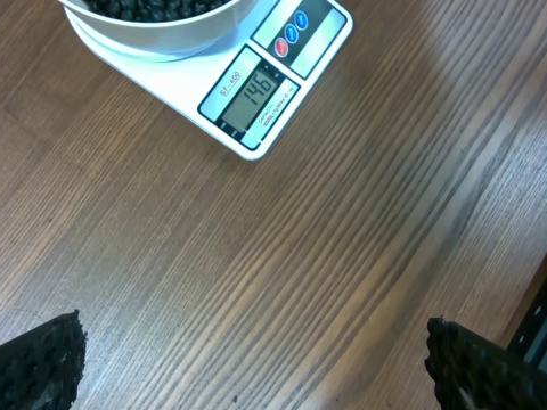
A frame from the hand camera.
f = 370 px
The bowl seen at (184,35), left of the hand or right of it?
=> From what I can see, left.
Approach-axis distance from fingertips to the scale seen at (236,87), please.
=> About 22.6 cm, forward only.
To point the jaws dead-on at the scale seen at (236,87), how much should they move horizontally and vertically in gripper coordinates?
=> Shift 2.2 cm to the left and 2.9 cm up.
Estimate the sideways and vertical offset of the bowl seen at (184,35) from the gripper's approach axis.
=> Aligning the claw with the bowl seen at (184,35) in the gripper frame takes 4.6 cm to the left and 6.7 cm up.
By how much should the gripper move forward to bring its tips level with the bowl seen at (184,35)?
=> About 16.2 cm, forward only.
